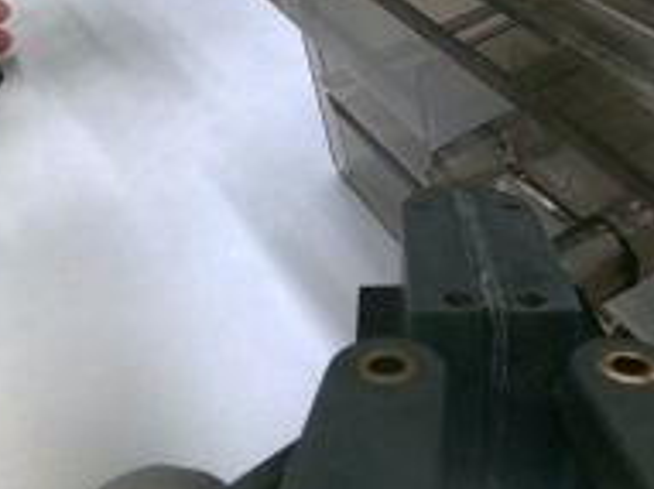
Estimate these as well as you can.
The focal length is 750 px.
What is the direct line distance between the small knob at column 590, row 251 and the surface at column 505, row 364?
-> 2.4 cm
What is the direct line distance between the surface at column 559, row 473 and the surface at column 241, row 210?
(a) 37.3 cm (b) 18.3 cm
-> b
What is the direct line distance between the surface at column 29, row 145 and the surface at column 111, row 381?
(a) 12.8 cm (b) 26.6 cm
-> a
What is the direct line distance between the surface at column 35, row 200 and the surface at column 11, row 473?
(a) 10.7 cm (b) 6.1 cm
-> a
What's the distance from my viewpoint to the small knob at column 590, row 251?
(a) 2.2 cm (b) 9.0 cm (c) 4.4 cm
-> b
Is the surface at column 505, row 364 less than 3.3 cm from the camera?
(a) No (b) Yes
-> a
